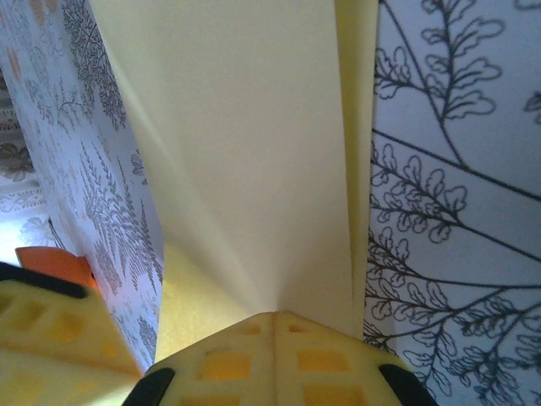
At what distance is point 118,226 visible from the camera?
20.8 centimetres

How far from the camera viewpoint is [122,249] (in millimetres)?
217

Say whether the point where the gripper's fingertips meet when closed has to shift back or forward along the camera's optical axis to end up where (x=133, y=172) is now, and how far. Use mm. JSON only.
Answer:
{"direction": "forward", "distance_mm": 61}

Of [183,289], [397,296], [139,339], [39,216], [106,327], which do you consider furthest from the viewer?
[39,216]

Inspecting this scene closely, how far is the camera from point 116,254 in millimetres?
238

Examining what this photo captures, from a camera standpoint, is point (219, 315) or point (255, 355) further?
point (219, 315)

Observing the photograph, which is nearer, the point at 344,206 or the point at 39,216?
the point at 344,206

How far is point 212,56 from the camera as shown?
78 mm

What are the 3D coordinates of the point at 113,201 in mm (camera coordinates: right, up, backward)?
(-96, 1, -199)

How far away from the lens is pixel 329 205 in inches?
2.60

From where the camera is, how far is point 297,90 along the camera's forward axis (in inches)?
2.46

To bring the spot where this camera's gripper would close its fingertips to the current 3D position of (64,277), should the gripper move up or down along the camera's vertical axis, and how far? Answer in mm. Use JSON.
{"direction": "down", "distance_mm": 42}

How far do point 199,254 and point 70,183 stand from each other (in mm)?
242

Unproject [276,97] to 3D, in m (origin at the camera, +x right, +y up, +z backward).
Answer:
(0.001, 0.021, -0.067)

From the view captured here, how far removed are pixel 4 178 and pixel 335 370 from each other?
0.689 meters

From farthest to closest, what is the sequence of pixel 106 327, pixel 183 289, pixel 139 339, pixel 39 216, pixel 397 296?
pixel 39 216 > pixel 139 339 > pixel 183 289 > pixel 106 327 > pixel 397 296

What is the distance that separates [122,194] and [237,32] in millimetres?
136

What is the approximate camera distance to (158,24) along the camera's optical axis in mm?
93

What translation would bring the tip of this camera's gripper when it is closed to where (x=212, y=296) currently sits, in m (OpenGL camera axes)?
(-0.024, 0.000, -0.031)

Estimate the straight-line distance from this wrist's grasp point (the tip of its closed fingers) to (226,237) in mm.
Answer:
30

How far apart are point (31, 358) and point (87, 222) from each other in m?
0.224

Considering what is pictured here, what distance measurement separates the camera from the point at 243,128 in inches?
3.10

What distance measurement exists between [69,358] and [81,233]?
0.918ft

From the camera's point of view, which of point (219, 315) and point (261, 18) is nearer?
point (261, 18)

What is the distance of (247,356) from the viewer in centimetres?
7.0

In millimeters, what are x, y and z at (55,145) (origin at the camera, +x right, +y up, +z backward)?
(-203, 53, -304)
